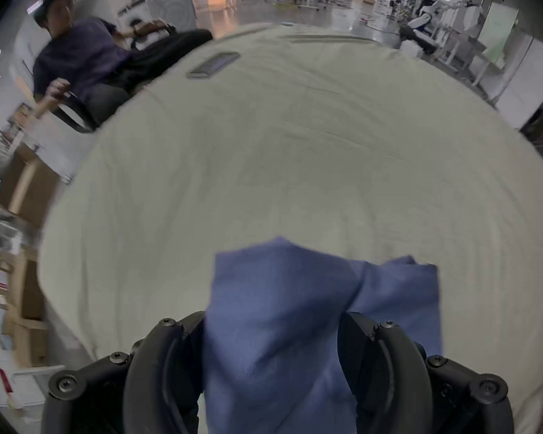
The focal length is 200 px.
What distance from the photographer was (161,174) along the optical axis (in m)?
0.262

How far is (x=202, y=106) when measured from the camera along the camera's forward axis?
321 millimetres

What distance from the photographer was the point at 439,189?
230 millimetres

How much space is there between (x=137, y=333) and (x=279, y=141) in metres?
0.318

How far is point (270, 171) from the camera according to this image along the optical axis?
24.9cm

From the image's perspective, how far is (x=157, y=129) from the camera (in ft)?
1.014

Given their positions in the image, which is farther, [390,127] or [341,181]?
[390,127]

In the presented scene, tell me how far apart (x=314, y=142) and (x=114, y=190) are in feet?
1.083

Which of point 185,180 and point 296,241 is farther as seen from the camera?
point 185,180

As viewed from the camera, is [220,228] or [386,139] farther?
[386,139]

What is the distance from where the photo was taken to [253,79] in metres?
0.354

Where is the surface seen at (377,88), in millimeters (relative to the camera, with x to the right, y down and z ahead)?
(231, -290, 338)

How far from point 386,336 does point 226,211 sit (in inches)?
7.97

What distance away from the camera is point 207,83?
36.0 centimetres

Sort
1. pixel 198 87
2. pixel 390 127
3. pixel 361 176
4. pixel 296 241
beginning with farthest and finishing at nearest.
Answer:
pixel 198 87 > pixel 390 127 > pixel 361 176 > pixel 296 241

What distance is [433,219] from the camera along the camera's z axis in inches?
8.31

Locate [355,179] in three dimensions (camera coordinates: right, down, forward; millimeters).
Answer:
(109, -50, 239)

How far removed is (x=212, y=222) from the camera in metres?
0.225

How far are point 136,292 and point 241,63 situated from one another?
0.525 m

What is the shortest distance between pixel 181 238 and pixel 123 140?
28.7cm

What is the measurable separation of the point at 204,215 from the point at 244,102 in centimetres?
22.6

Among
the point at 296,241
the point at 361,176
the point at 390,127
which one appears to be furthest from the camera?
the point at 390,127

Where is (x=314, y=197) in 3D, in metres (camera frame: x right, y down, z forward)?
(0.051, -0.023, 0.231)
